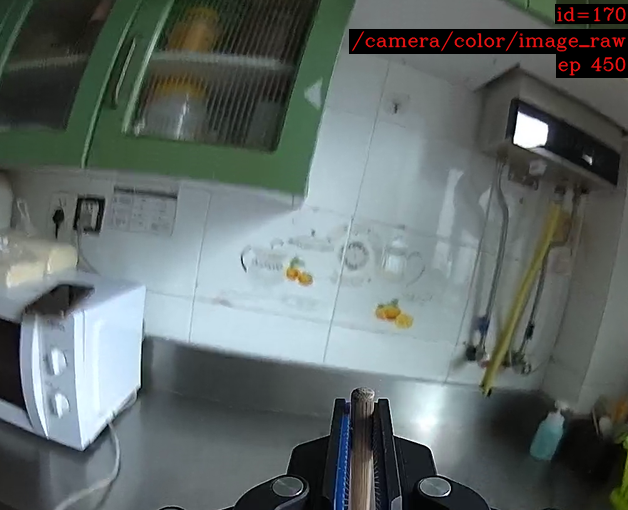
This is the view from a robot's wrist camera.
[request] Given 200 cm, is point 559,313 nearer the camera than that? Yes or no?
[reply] yes
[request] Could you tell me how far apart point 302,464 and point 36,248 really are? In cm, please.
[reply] 83.0 cm
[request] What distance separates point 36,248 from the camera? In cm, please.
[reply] 66.5 cm
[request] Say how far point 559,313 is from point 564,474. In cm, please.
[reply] 45.3 cm
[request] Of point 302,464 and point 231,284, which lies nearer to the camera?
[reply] point 302,464
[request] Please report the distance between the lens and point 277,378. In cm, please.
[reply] 88.4 cm
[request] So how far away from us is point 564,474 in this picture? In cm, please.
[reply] 68.1 cm
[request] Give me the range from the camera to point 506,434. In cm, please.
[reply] 89.9 cm
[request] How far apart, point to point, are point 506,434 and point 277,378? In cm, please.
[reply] 66.0 cm
